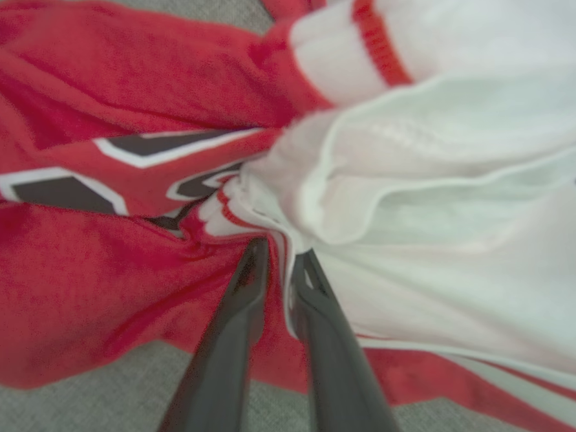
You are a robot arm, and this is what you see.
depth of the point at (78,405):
3.9 inches.
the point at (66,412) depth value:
3.8 inches.
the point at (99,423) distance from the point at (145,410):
0.6 inches.
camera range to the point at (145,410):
4.0 inches.
